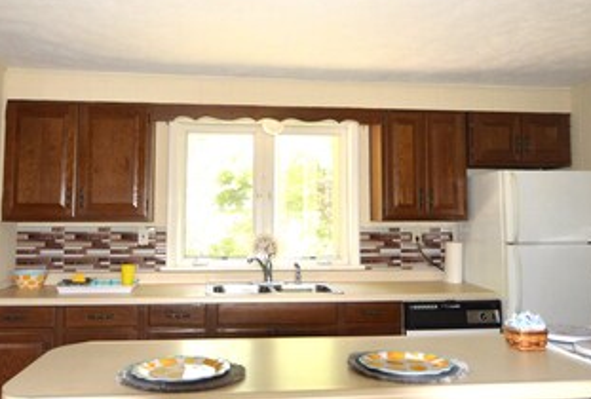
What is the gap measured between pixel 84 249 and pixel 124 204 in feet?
1.75

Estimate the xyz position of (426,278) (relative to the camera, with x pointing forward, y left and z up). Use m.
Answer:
(4.24, -0.98, -0.59)

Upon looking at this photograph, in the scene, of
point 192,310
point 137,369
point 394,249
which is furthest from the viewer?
point 394,249

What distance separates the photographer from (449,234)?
429 cm

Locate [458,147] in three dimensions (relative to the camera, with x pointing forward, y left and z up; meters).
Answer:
(4.02, -1.17, 0.39)

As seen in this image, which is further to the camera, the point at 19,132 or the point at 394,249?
the point at 394,249

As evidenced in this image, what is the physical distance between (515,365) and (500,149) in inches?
102

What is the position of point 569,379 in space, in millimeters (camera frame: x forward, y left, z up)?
(1631, -773, -506)

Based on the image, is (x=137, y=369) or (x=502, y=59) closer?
(x=137, y=369)

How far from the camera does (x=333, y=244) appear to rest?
4.19m

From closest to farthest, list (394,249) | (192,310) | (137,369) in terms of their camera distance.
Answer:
(137,369) → (192,310) → (394,249)

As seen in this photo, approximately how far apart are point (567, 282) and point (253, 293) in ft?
6.44

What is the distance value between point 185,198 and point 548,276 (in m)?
2.47

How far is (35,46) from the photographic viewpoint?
3.10m

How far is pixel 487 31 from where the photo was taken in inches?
116

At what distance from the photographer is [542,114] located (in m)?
4.16

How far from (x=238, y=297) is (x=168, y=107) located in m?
1.37

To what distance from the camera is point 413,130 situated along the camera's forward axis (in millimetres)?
3984

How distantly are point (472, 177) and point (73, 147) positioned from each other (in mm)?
2813

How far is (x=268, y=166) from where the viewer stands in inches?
161

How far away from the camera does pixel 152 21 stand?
8.93ft

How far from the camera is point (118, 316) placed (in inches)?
129

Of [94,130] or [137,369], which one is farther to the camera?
[94,130]
